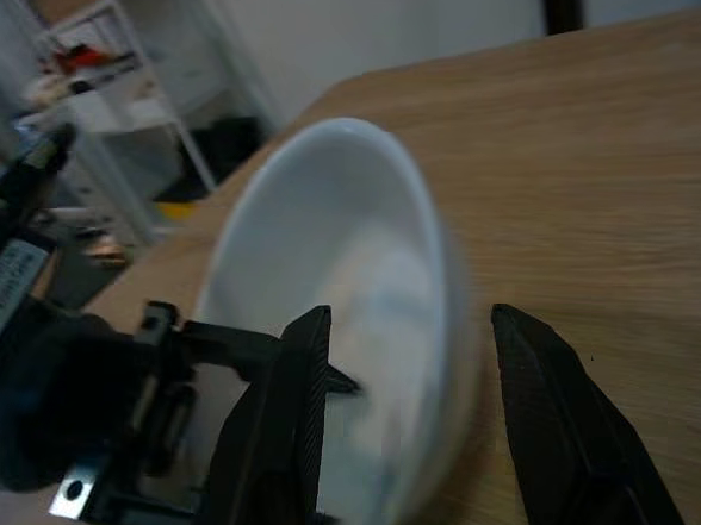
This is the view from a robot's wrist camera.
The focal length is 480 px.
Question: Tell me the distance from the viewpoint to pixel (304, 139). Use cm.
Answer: 18.7

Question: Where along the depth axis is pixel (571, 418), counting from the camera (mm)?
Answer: 70

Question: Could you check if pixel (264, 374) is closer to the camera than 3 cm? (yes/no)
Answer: no

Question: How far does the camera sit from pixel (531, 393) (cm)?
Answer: 8.0

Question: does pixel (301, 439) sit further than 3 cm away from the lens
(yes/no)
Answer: yes

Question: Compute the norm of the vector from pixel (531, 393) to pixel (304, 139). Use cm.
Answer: 13.6

